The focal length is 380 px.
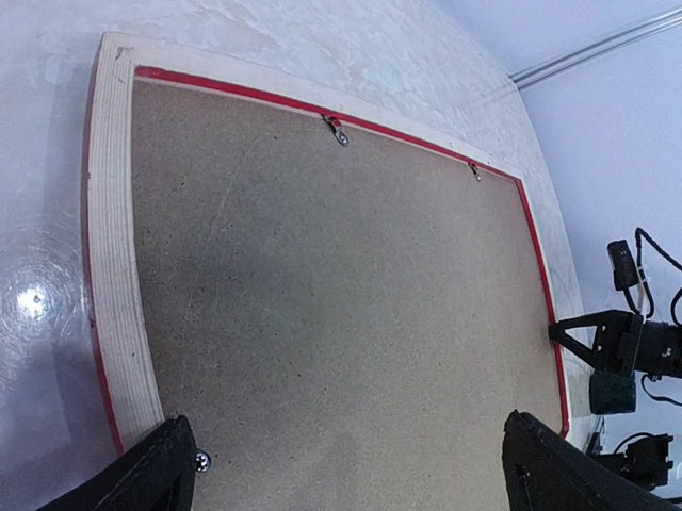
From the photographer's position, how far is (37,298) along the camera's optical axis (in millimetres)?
92

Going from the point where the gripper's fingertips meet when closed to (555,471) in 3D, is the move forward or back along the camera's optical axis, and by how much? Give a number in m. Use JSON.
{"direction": "back", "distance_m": 0.030}

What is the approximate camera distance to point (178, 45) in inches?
5.90

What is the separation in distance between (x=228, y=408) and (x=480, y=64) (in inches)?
23.22

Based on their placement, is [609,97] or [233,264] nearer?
[233,264]

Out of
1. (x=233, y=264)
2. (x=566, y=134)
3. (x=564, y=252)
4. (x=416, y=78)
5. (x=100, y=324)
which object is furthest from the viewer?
(x=566, y=134)

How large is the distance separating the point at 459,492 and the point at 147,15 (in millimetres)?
317

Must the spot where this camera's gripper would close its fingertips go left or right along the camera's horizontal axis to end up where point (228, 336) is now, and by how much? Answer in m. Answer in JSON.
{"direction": "left", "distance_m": 0.041}

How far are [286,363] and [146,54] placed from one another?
13.7cm

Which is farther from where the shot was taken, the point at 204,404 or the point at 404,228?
the point at 404,228

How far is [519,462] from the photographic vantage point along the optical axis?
0.269 feet

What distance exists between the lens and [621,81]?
57.5cm

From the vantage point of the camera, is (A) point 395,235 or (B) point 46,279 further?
(A) point 395,235

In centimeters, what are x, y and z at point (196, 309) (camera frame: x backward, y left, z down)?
(-12.1, 4.9, 1.8)

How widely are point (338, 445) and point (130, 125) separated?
5.99 inches

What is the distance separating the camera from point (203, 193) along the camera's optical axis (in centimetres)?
13.5

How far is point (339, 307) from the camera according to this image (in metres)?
0.168

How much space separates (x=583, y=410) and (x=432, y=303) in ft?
1.645

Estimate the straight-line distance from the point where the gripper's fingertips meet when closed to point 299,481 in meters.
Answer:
0.053

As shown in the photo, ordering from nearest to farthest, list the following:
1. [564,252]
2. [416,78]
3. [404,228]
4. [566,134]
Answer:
[404,228]
[416,78]
[564,252]
[566,134]

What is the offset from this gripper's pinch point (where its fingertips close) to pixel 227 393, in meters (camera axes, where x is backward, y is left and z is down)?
(-0.025, 0.040, -0.004)

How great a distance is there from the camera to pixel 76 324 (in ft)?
0.325

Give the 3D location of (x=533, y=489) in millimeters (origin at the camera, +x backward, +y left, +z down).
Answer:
(-74, -49, 59)

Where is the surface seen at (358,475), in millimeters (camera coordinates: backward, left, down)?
(-148, -7, 97)

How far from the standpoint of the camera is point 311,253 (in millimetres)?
165

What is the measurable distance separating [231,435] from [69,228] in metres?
0.090

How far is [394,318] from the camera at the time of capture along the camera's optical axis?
19.3 cm
